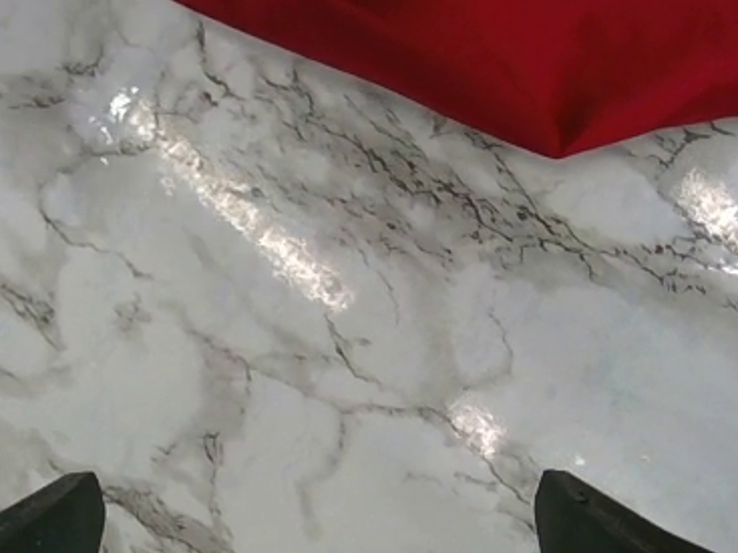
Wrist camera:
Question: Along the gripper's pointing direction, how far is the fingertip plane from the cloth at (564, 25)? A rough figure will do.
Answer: 0.15 meters from the fingertips.

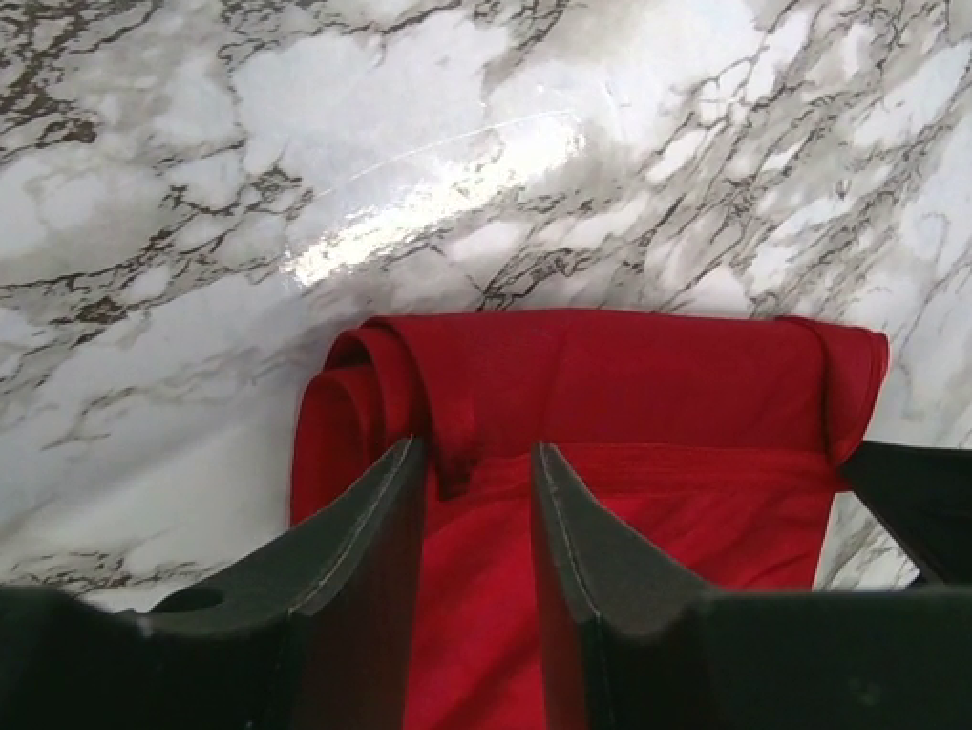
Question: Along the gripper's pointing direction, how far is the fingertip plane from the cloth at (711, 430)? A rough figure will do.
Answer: 0.06 meters from the fingertips.

